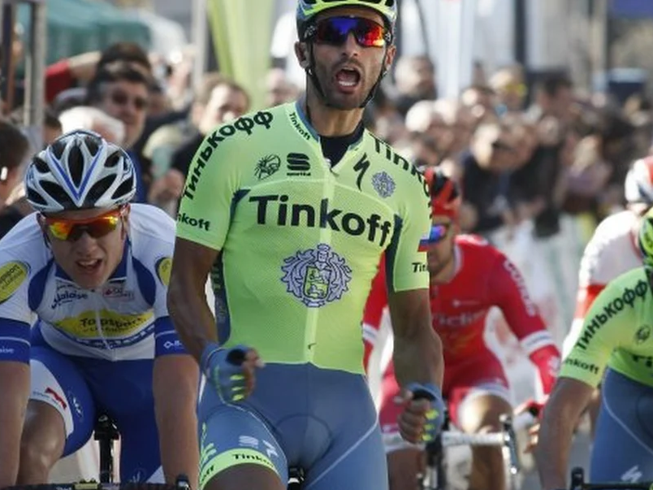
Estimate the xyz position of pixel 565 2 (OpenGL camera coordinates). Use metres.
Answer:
(4.22, 4.27, -77.88)

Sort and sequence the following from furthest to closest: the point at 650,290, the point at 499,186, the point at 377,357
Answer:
the point at 499,186, the point at 377,357, the point at 650,290

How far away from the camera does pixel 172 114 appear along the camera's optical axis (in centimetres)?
2798

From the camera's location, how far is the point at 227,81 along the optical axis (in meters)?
26.5

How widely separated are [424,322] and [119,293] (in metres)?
1.75

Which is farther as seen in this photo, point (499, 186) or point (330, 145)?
point (499, 186)

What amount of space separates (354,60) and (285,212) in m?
0.47

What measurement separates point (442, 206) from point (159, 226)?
206 inches

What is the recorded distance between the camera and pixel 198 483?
14.7 meters

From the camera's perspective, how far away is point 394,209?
41.8 feet

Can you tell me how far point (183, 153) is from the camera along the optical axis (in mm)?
23808

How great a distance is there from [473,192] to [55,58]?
16.3 m

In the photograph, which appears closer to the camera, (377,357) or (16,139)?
(16,139)

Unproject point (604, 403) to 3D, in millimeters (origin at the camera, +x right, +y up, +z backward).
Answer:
(1140, -649, -18101)

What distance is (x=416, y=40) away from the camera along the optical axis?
51.0 meters

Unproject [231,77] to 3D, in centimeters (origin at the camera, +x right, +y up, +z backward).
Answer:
(-65, 115, -3023)

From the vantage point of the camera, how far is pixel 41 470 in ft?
46.2

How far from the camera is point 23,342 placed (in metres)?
13.7

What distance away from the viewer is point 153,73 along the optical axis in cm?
2849

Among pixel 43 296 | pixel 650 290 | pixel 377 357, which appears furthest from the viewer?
pixel 377 357

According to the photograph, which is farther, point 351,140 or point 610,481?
point 610,481

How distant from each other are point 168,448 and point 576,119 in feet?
96.7

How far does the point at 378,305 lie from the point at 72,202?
631cm
